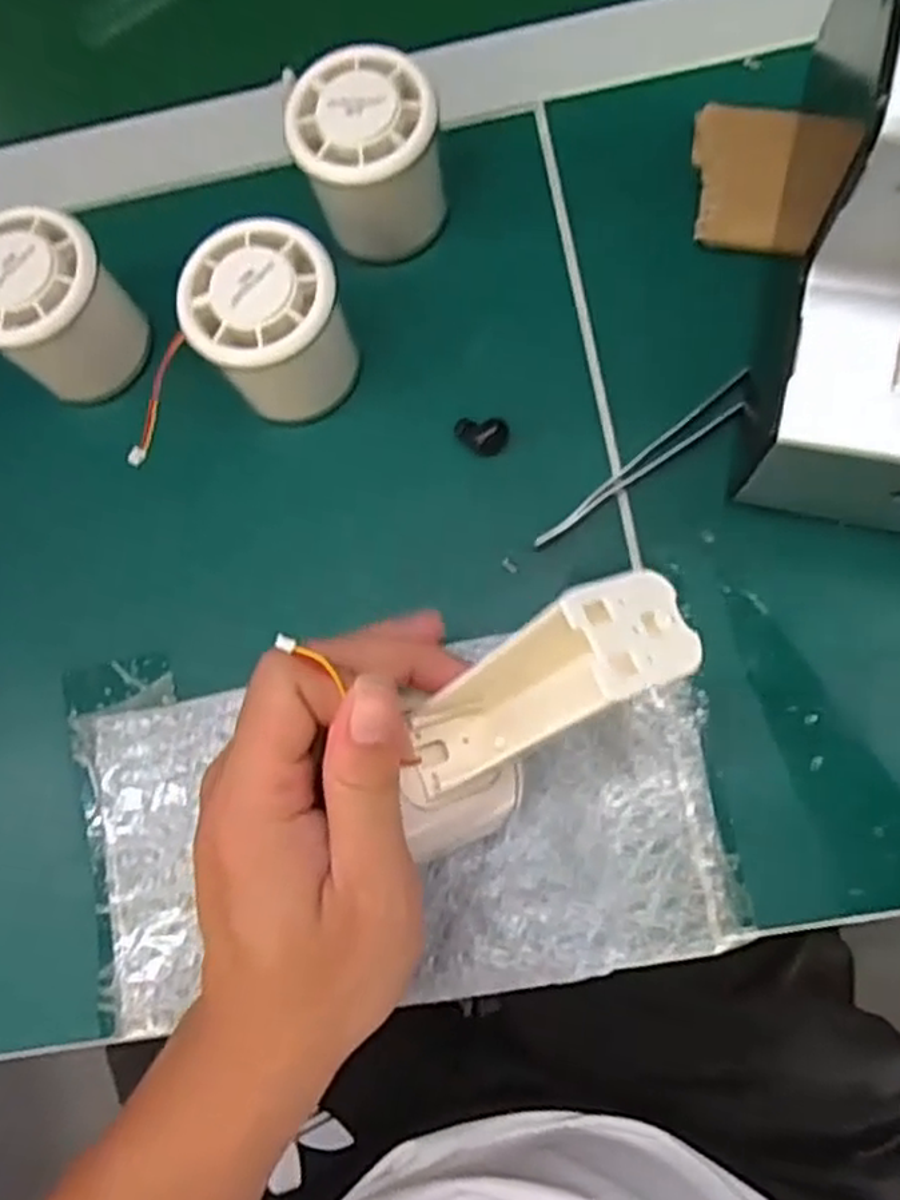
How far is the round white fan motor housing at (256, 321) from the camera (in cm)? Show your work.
Opposite edges: (274, 217), (276, 423)
Physical span across the view: about 8.0 cm
Apparent span = sqrt((276 - 274)^2 + (423 - 217)^2) = 206 px
Focal length: about 900 px
Depth = focal length * physical span / apparent span = 900 * 8.0 / 206 = 35.0 cm
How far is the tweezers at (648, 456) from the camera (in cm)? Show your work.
Opposite edges: (536, 550), (749, 375)
Physical span across the view: about 10.6 cm
Apparent span = sqrt((749 - 536)^2 + (550 - 375)^2) = 276 px
Depth = focal length * physical span / apparent span = 900 * 10.6 / 276 = 34.6 cm
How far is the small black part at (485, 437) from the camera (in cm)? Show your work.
Opposite edges: (454, 435), (509, 435)
Physical span across the view: about 2.2 cm
Apparent span = 509 - 454 = 55 px
Depth = focal length * physical span / apparent span = 900 * 2.2 / 55 = 36.0 cm
